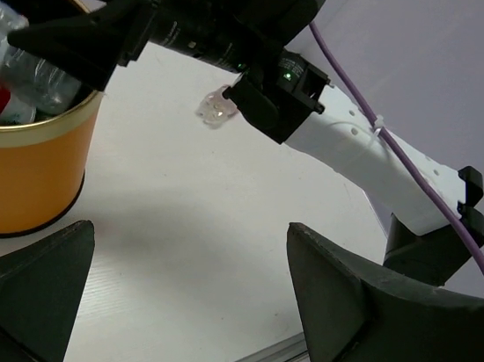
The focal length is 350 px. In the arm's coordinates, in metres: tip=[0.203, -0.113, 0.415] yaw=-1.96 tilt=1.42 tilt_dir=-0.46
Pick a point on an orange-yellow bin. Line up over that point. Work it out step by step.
Orange-yellow bin: pixel (1, 182)
Where the gripper would land: (69, 336)
Gap right in the image ≈ -0.113 m
Gap up in the image ≈ 0.127 m
Image right, in the arm's axes = (cos(yaw), sin(yaw)) = (cos(-1.96), sin(-1.96)) = (-0.379, -0.925)
Image up, in the arm's axes = (-sin(yaw), cos(yaw)) = (0.925, -0.379)
Move = gap right · image right + gap up · image up = -0.113 · (-0.379, -0.925) + 0.127 · (0.925, -0.379) = (0.160, 0.056) m
Goal = tip + move = (0.203, -0.113) + (0.160, 0.056) = (0.363, -0.057) m
Distance to move = √(0.160² + 0.056²) = 0.170 m
Already lined up (within 0.02 m)? 0.170 ≥ 0.02, so no
